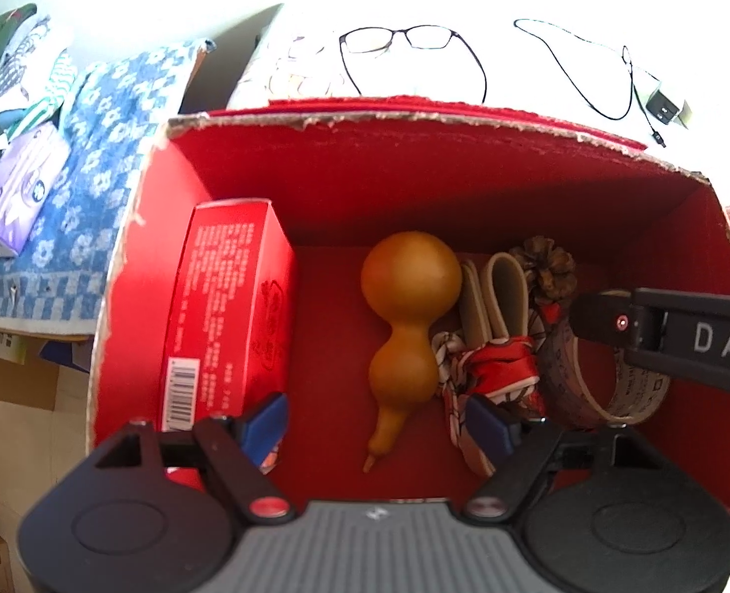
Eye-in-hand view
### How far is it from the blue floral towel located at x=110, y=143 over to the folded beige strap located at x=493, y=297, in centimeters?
Estimated: 43.7 cm.

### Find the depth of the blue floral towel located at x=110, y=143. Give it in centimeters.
33.4 cm or so.

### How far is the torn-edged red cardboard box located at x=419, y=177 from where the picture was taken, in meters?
About 0.184 m.

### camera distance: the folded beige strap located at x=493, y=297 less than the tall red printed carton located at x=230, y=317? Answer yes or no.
No.

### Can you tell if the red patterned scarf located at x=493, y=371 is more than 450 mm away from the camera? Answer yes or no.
No.

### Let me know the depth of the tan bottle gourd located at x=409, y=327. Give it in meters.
Around 0.207 m.

